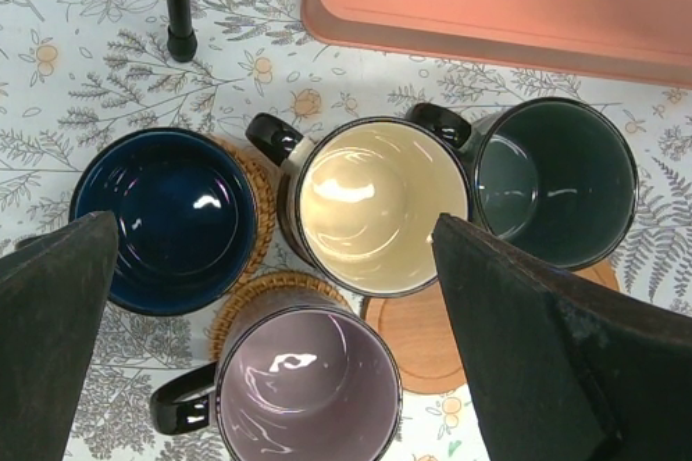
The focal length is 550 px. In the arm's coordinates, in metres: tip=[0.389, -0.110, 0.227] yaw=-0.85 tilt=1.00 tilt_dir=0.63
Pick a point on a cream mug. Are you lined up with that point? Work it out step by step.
Cream mug: at (364, 192)
Where the gripper would land if lowered straight down: (247, 227)
Gap right in the image ~ 0.079 m
Gap up in the image ~ 0.021 m
Image right, in the arm's axes = (cos(yaw), sin(yaw)) = (cos(-0.85), sin(-0.85)) = (0.660, -0.751)
Image up, in the arm's axes = (-sin(yaw), cos(yaw)) = (0.751, 0.660)
Move = gap right * image right + gap up * image up = 0.079 * (0.660, -0.751) + 0.021 * (0.751, 0.660) = (0.068, -0.045) m
Goal = tip + move = (0.389, -0.110) + (0.068, -0.045) = (0.457, -0.155) m
Distance to move = sqrt(0.068**2 + (-0.045)**2) = 0.082 m
Lined up (within 0.02 m)? 0.082 >= 0.02, so no
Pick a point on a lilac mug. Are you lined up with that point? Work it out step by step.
Lilac mug: at (302, 392)
Where the gripper would land if lowered straight down: (247, 227)
Gap right in the image ~ 0.040 m
Gap up in the image ~ -0.102 m
Image right, in the arm's axes = (cos(yaw), sin(yaw)) = (cos(-0.85), sin(-0.85)) = (0.660, -0.751)
Image up, in the arm's axes = (-sin(yaw), cos(yaw)) = (0.751, 0.660)
Move = gap right * image right + gap up * image up = 0.040 * (0.660, -0.751) + (-0.102) * (0.751, 0.660) = (-0.050, -0.097) m
Goal = tip + move = (0.389, -0.110) + (-0.050, -0.097) = (0.339, -0.207) m
Distance to move = sqrt((-0.050)**2 + (-0.097)**2) = 0.109 m
Lined up (within 0.02 m)? 0.109 >= 0.02, so no
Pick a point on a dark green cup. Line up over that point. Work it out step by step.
Dark green cup: at (549, 164)
Where the gripper would land if lowered straight down: (247, 227)
Gap right in the image ~ 0.191 m
Gap up in the image ~ 0.039 m
Image right, in the arm's axes = (cos(yaw), sin(yaw)) = (cos(-0.85), sin(-0.85)) = (0.660, -0.751)
Image up, in the arm's axes = (-sin(yaw), cos(yaw)) = (0.751, 0.660)
Move = gap right * image right + gap up * image up = 0.191 * (0.660, -0.751) + 0.039 * (0.751, 0.660) = (0.155, -0.118) m
Goal = tip + move = (0.389, -0.110) + (0.155, -0.118) = (0.544, -0.228) m
Distance to move = sqrt(0.155**2 + (-0.118)**2) = 0.195 m
Lined up already (within 0.02 m)? 0.195 >= 0.02, so no
